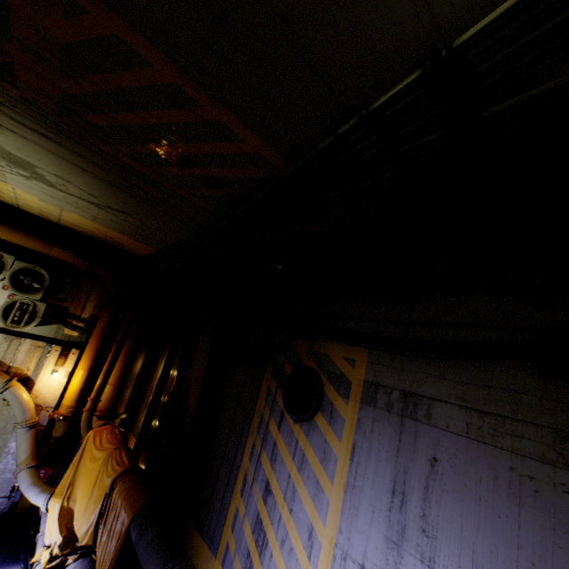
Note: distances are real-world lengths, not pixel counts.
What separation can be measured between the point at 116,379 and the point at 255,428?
5.41 metres

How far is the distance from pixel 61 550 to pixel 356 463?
6.27 meters

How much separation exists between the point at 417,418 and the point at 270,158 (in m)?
3.30

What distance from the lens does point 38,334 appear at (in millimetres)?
7801

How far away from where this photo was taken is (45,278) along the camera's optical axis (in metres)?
7.47

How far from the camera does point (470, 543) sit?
2.51 metres

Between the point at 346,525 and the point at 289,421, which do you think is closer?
the point at 346,525

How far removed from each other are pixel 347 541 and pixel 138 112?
523 centimetres

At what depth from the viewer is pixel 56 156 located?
427 centimetres

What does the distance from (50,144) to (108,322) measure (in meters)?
5.58

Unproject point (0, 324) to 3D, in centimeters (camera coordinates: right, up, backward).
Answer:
(-688, -96, -689)

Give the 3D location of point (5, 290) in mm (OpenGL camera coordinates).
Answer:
(-6835, -142, -6977)

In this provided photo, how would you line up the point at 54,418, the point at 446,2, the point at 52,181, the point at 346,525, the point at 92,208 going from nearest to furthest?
the point at 446,2
the point at 346,525
the point at 52,181
the point at 92,208
the point at 54,418

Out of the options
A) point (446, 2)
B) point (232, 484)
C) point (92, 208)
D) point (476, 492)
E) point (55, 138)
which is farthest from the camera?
point (92, 208)

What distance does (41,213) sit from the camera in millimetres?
7371

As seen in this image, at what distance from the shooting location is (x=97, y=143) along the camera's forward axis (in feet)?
12.1

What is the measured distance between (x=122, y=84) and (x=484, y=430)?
4738 millimetres

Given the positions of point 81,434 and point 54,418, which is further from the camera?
point 81,434

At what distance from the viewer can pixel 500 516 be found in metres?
2.44

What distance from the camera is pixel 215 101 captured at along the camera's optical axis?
2.57m

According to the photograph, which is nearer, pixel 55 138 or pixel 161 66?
pixel 161 66

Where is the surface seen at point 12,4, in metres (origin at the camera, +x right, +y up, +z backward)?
(-2.11, 2.16, -2.20)

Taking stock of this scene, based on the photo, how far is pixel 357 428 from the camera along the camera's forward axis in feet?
11.9
